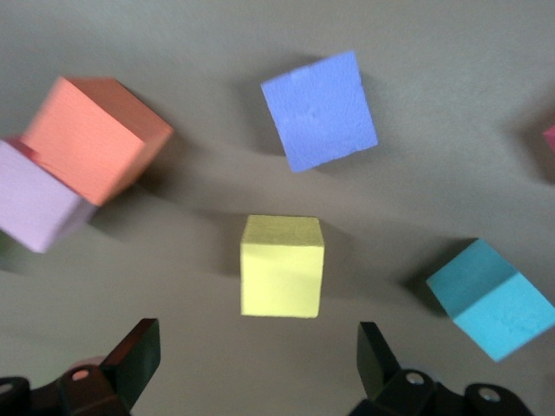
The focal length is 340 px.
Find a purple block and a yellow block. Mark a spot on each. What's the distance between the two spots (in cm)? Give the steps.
Purple block: pixel (36, 198), depth ~ 22.7 cm
Yellow block: pixel (281, 265), depth ~ 24.2 cm
Offset in the image plane ~ 17.3 cm
Depth offset = 24.2 - 22.7 = 1.5 cm
Distance = sqrt(offset in the image plane**2 + depth offset**2) = sqrt(17.3**2 + 1.5**2) = 17.4 cm
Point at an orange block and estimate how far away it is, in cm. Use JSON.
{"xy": [95, 139], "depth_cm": 21.4}
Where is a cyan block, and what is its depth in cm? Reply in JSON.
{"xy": [490, 299], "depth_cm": 25.4}
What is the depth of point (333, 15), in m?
0.24
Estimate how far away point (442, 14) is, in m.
0.24
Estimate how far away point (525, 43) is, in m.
0.24
